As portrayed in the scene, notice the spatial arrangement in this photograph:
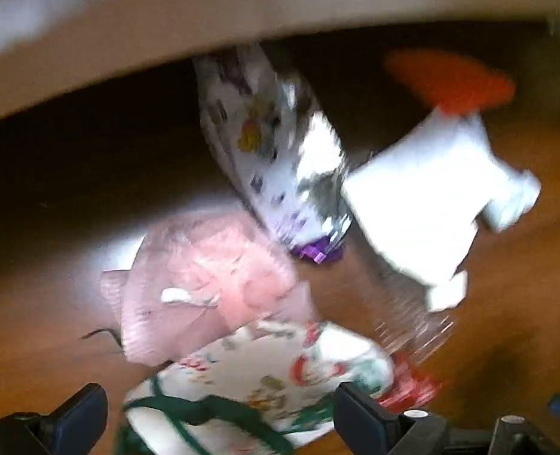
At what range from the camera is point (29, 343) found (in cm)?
31.1

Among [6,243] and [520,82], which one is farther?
[520,82]

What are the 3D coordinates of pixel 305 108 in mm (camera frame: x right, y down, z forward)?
(19, -83, 306)

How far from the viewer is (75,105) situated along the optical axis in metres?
0.328

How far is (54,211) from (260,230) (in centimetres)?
16.4

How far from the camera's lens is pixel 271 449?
28.2 cm

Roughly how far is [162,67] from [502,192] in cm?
29.7

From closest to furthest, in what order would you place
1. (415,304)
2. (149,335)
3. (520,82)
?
1. (149,335)
2. (415,304)
3. (520,82)

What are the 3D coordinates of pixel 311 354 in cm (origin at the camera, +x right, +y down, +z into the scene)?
(2.1, 8.1, 27.9)

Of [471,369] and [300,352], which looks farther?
[471,369]

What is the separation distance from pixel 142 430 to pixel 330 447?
0.585 ft

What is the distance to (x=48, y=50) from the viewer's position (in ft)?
0.361

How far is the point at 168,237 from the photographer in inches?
11.70

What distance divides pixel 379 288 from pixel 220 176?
0.156 meters

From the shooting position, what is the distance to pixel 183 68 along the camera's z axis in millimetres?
342

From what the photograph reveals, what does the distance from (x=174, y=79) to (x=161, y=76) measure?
11 millimetres

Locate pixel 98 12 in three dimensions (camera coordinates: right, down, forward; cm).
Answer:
(-4.6, -6.0, 10.4)

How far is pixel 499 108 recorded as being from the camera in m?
0.406

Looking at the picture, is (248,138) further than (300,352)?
Yes

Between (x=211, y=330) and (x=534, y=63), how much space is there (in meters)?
0.449

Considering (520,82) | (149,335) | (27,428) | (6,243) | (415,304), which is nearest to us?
(27,428)

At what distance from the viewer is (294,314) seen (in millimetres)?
293

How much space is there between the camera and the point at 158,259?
27.7 centimetres
